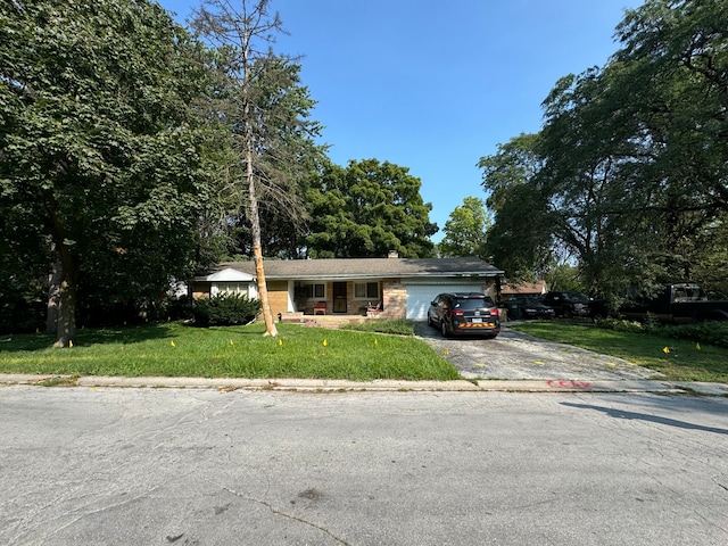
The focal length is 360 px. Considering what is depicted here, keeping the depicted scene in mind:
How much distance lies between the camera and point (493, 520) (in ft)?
9.06

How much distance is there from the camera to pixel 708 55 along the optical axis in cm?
1497

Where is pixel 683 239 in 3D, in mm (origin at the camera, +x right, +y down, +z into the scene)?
(18211, -1915, 20703)

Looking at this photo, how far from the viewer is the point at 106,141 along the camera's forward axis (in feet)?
28.0

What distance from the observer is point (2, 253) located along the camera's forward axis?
36.0 feet

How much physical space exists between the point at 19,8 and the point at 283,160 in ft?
25.3

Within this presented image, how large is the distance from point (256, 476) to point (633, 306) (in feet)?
60.0

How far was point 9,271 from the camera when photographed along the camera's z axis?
13250 mm

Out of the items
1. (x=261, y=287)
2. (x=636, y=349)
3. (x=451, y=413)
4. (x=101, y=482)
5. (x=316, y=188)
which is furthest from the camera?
(x=316, y=188)

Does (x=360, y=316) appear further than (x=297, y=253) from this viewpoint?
No

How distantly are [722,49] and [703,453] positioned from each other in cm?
1856

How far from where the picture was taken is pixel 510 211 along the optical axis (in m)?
23.7

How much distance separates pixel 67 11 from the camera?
9.11 meters

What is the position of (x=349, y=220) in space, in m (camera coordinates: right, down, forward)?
(-1.27, -4.71, 32.31)

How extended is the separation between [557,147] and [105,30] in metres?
20.1

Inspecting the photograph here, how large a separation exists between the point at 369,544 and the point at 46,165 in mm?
10769

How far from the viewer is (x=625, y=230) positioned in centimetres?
1612

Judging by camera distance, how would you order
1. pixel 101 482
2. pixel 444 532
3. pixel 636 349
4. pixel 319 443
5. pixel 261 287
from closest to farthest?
1. pixel 444 532
2. pixel 101 482
3. pixel 319 443
4. pixel 636 349
5. pixel 261 287

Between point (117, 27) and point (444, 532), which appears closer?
point (444, 532)

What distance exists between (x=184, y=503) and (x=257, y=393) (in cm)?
384

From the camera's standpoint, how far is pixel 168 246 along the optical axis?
13719mm

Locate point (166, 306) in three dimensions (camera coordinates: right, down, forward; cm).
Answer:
(-1100, 187, 2022)

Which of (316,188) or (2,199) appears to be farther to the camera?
(316,188)
